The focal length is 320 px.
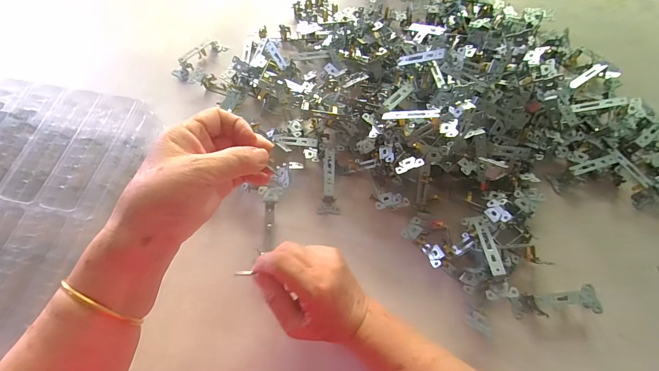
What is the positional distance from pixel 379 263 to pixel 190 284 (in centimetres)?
24.6

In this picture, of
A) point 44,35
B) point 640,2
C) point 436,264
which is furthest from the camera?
point 44,35

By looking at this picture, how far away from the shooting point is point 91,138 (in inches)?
16.75

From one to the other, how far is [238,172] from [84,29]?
3.343ft

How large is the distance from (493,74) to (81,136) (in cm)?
56.1

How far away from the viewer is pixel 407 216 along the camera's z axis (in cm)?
42.7

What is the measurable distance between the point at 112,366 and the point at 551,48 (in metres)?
0.720

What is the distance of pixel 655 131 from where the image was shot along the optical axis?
1.494 feet

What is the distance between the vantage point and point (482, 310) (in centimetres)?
36.6

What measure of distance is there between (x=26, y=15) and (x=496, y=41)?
1.210 meters

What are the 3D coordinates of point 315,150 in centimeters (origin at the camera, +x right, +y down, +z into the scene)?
(-2.0, -5.0, 45.5)

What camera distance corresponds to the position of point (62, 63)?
97.2 cm

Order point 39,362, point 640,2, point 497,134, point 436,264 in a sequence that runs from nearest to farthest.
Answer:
point 39,362, point 436,264, point 497,134, point 640,2

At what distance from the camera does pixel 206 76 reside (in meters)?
0.534

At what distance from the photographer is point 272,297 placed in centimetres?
31.3

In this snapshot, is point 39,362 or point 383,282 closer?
point 39,362

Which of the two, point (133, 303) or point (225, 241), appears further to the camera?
point (225, 241)

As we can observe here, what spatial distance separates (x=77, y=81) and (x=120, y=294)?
3.497 feet

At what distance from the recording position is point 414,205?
0.428 m

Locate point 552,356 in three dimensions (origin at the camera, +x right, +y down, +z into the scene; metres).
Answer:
(0.250, 0.191, 0.355)

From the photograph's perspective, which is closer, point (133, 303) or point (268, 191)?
point (133, 303)

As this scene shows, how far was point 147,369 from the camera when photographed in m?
0.362

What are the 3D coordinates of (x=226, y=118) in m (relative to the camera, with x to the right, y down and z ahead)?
(-0.093, -0.061, 0.286)
